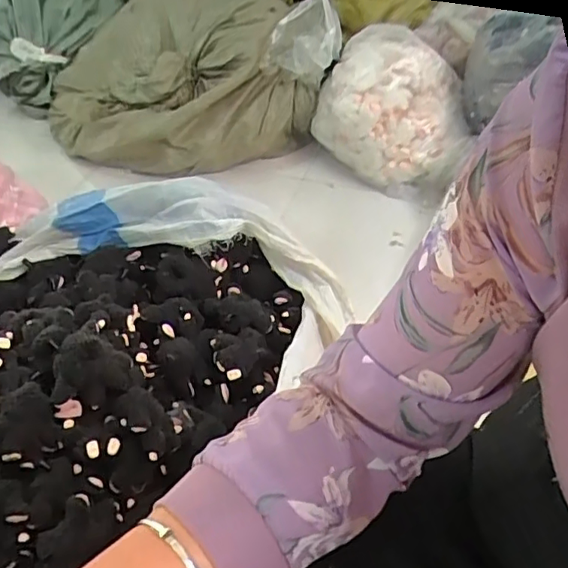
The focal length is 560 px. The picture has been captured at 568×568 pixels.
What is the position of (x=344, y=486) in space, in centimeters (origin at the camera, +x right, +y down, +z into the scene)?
(3.9, 13.0, 36.1)

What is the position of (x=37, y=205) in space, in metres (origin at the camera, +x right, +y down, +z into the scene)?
(-0.537, -0.171, 1.222)

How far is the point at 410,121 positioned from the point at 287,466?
1155 mm

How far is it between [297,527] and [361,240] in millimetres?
1046

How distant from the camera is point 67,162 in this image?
60.11 inches

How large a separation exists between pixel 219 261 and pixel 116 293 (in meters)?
0.200

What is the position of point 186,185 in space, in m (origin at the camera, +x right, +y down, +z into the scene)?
(-0.189, -0.191, 1.087)

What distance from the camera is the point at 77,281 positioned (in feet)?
3.521

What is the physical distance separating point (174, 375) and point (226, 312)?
15.1cm

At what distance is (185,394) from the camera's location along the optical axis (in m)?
1.001

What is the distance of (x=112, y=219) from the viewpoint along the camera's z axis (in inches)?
43.15

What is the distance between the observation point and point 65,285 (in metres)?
1.077

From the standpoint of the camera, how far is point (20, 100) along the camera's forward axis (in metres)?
1.659

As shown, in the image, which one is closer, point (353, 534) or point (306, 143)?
point (353, 534)

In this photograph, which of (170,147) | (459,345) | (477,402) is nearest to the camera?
(459,345)

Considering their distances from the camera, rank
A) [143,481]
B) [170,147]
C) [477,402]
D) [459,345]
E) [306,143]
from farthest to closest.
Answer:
[306,143], [170,147], [143,481], [477,402], [459,345]

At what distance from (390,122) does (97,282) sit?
78.3cm

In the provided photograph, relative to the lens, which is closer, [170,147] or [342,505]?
[342,505]

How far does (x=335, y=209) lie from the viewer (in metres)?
1.416

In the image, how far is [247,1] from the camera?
1362 mm

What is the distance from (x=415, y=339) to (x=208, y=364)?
71.5cm

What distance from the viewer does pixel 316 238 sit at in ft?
4.375

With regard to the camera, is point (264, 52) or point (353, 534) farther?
point (264, 52)
